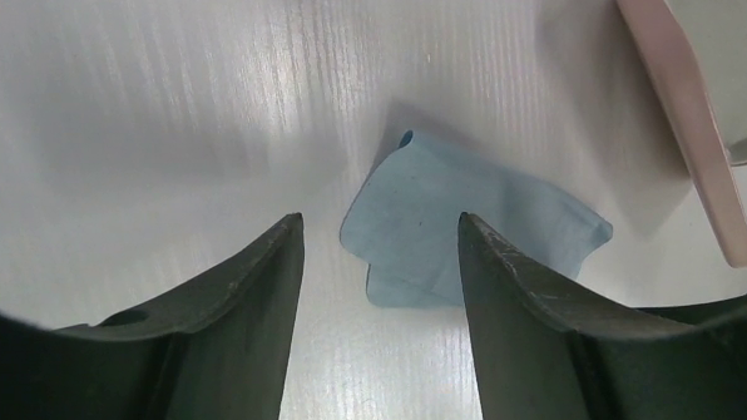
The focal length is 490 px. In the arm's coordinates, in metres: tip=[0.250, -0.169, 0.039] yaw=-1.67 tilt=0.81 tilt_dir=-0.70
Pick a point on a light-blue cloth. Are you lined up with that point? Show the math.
Light-blue cloth: at (400, 225)
Spot straight below the gripper: (332, 195)
Gap right in the image ≈ 0.030 m
Gap up in the image ≈ -0.017 m
Image right, in the arm's axes = (cos(yaw), sin(yaw)) = (cos(-1.67), sin(-1.67)) = (-0.099, -0.995)
Image up, in the arm's axes = (-sin(yaw), cos(yaw)) = (0.995, -0.099)
Move = gap right · image right + gap up · image up = 0.030 · (-0.099, -0.995) + (-0.017) · (0.995, -0.099) = (-0.020, -0.028) m
New position = tip + move = (0.250, -0.169) + (-0.020, -0.028) = (0.230, -0.197) m
Length of the move = √((-0.020)² + (-0.028)²) = 0.034 m
Lined up (within 0.02 m)? 0.034 ≥ 0.02, so no
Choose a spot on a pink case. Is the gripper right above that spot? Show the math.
Pink case: at (664, 49)
Spot straight below the gripper: (332, 195)
Gap right in the image ≈ 0.126 m
Gap up in the image ≈ 0.051 m
Image right, in the arm's axes = (cos(yaw), sin(yaw)) = (cos(-1.67), sin(-1.67)) = (-0.099, -0.995)
Image up, in the arm's axes = (-sin(yaw), cos(yaw)) = (0.995, -0.099)
Move = gap right · image right + gap up · image up = 0.126 · (-0.099, -0.995) + 0.051 · (0.995, -0.099) = (0.038, -0.130) m
New position = tip + move = (0.250, -0.169) + (0.038, -0.130) = (0.288, -0.299) m
Length of the move = √(0.038² + (-0.130)²) = 0.135 m
Lined up (within 0.02 m)? 0.135 ≥ 0.02, so no
